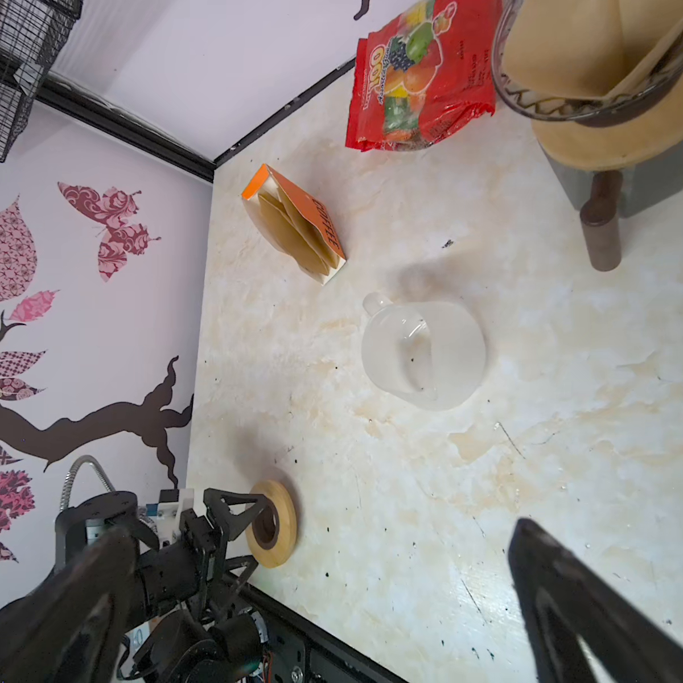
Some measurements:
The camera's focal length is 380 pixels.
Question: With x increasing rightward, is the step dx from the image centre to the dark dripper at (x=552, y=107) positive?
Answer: Yes.

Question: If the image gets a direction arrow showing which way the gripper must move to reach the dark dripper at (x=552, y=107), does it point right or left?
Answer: Right.

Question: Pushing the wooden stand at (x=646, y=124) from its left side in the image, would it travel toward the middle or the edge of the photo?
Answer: The edge.

